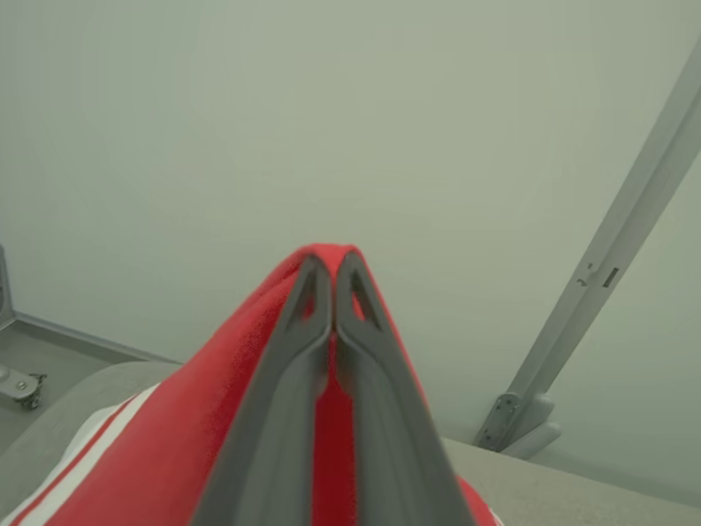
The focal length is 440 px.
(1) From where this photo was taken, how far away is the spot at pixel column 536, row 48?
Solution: 43.8 cm.
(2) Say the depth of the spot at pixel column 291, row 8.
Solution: 42.1 cm.
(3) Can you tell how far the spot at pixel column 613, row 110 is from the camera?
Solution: 45.7 cm.
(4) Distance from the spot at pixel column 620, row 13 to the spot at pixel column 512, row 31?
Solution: 10.0 cm.
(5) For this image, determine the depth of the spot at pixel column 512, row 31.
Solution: 43.3 cm.
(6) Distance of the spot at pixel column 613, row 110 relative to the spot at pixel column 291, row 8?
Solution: 34.8 cm.
